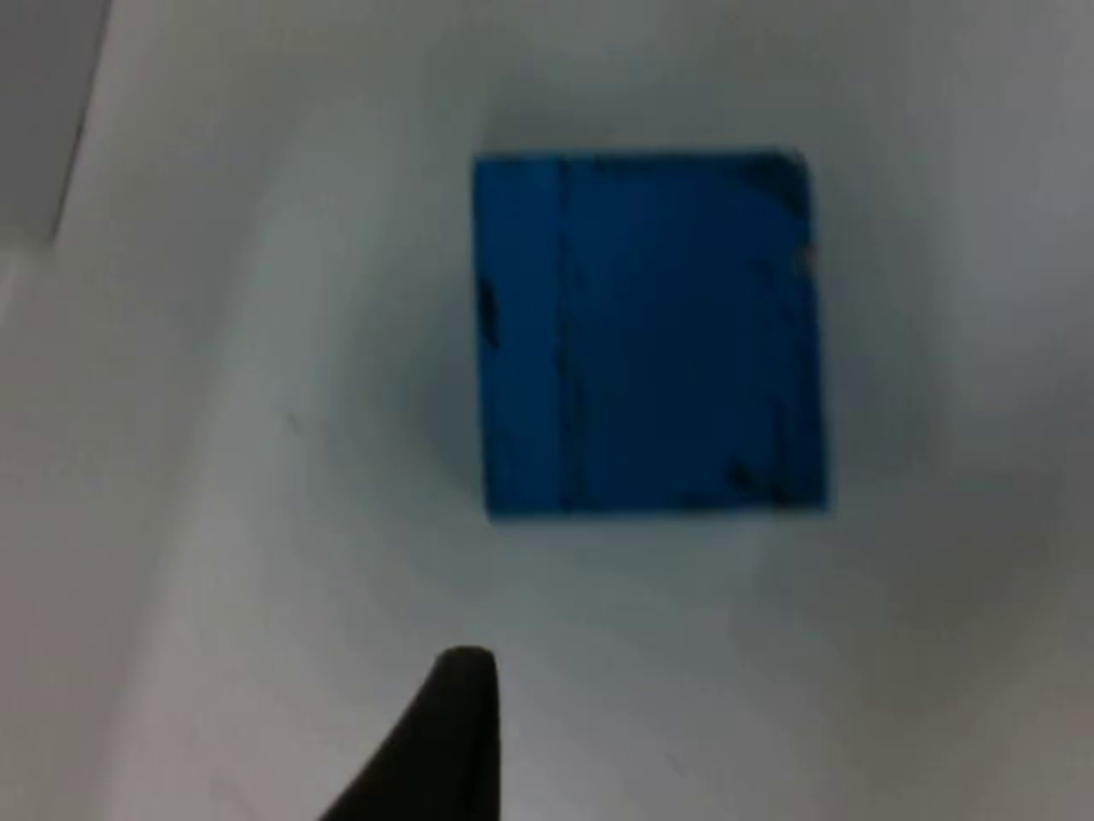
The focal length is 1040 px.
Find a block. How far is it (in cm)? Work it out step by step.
Position in the image: (648, 336)
Edges: (644, 154), (655, 511)
Size in pixels = √((655 − 644)² + (511 − 154)²) = 357 px
True size ≈ 5.3 cm
Depth = focal length × true size / size in pixels = 1040 × 5.3 / 357 = 15.4 cm
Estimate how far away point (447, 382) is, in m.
0.197
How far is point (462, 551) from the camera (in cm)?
19.5
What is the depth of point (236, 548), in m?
0.194
